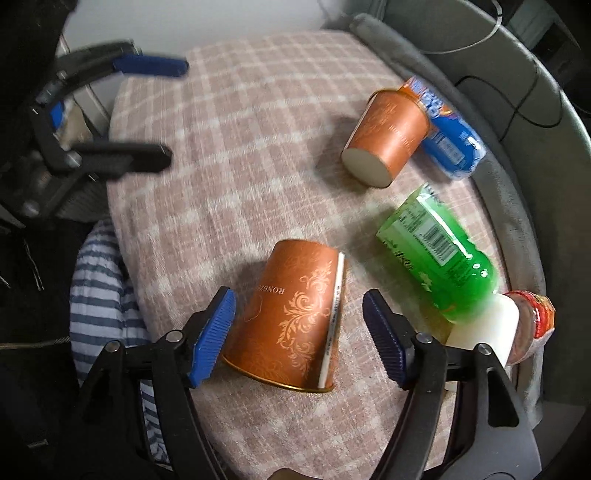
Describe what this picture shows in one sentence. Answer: Black gripper jaws with blue pads reach toward copper-coloured paper cups, a green bottle and other items lying on a checked cloth surface.
Determine whether the point at [139, 157] or the point at [322, 183] is closer to the camera. Answer: point at [139, 157]
Which object has the greater depth, the orange paper cup located at [296, 318] or the point at [248, 283]? Answer: point at [248, 283]
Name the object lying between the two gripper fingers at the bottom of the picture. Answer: A paper cup
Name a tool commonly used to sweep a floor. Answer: A broom
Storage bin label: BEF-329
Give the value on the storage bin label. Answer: BEF-329
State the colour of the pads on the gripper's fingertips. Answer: The pads are blue.
